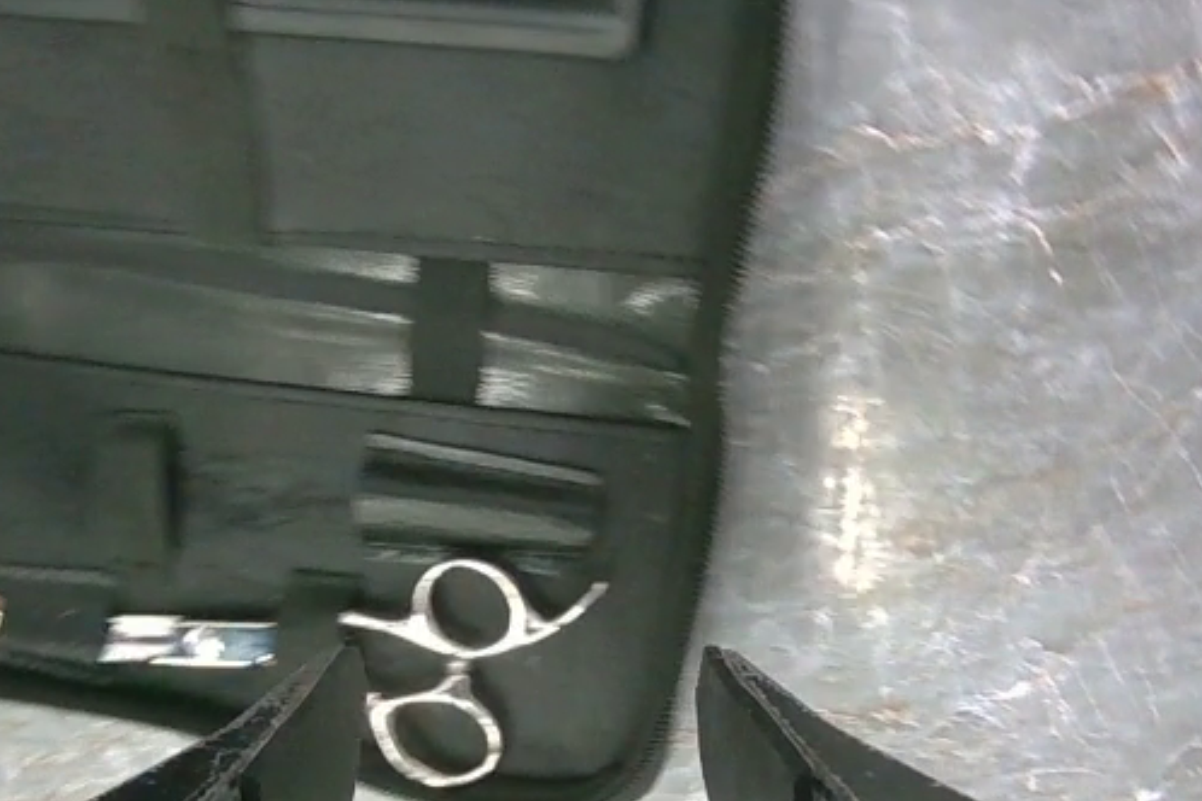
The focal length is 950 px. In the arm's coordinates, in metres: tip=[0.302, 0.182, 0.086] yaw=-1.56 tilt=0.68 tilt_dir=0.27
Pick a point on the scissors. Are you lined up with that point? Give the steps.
Scissors: at (529, 626)
Going straight down, the gripper lands at: (594, 565)
Error right in the image ≈ -0.014 m
Error up in the image ≈ -0.013 m
Image right, in the arm's axes = (cos(yaw), sin(yaw)) = (cos(-1.56), sin(-1.56)) = (0.011, -1.000)
Image up, in the arm's axes = (-sin(yaw), cos(yaw)) = (1.000, 0.011)
Move = error right * image right + error up * image up = -0.014 * (0.011, -1.000) + (-0.013) * (1.000, 0.011) = (-0.013, 0.014) m
Target = tip + move = (0.302, 0.182) + (-0.013, 0.014) = (0.289, 0.196) m
Distance to move = sqrt((-0.013)^2 + 0.014^2) = 0.019 m
Lined up (within 0.02 m)? 0.019 < 0.02, so yes
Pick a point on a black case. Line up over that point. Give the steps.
Black case: at (288, 283)
Going straight down, the gripper lands at: (594, 565)
Error right in the image ≈ -0.067 m
Error up in the image ≈ 0.064 m
Image right, in the arm's axes = (cos(yaw), sin(yaw)) = (cos(-1.56), sin(-1.56)) = (0.011, -1.000)
Image up, in the arm's axes = (-sin(yaw), cos(yaw)) = (1.000, 0.011)
Move = error right * image right + error up * image up = -0.067 * (0.011, -1.000) + 0.064 * (1.000, 0.011) = (0.063, 0.068) m
Target = tip + move = (0.302, 0.182) + (0.063, 0.068) = (0.365, 0.250) m
Distance to move = sqrt(0.063^2 + 0.068^2) = 0.093 m
Lined up before the move (within 0.02 m)? 0.093 >= 0.02, so no
